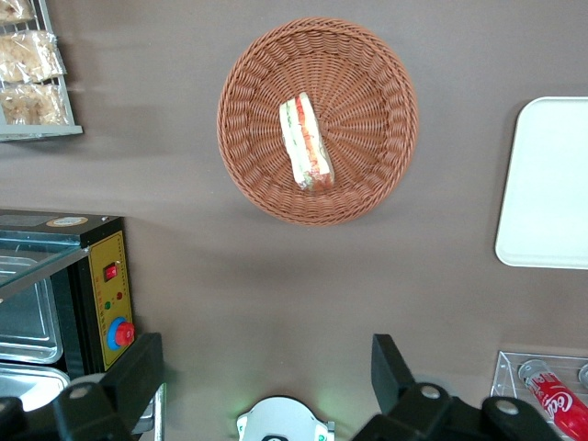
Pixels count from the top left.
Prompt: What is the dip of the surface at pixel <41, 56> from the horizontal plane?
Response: About 14°

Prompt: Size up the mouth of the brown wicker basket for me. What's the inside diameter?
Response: About 27.3 cm

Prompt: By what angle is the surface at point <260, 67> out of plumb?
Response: About 38°

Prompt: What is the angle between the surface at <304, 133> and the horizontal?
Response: About 29°

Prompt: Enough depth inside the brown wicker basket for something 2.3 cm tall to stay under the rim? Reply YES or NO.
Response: YES

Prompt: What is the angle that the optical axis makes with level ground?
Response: About 73°

